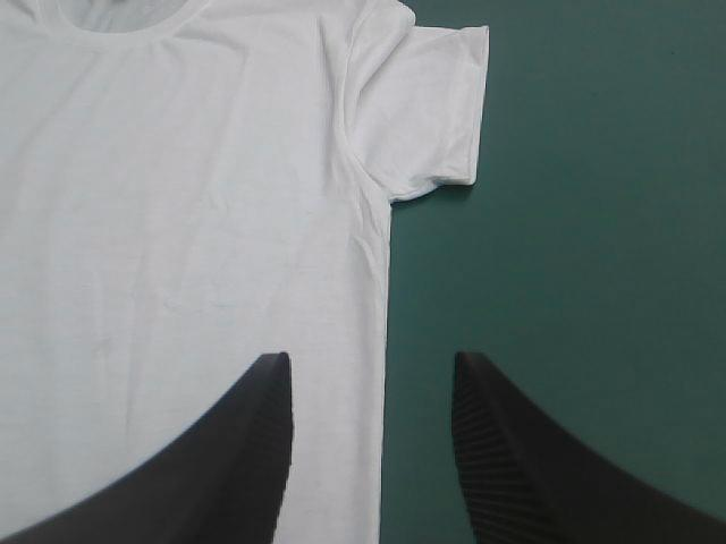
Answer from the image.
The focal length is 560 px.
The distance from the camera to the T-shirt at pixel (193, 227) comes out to 36.9 centimetres.
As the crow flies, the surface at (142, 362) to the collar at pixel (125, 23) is 32.9 centimetres.
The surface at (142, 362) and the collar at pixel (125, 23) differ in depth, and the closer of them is the surface at (142, 362).
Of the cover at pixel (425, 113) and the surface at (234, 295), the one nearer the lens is the surface at (234, 295).
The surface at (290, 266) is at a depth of 35.3 centimetres.
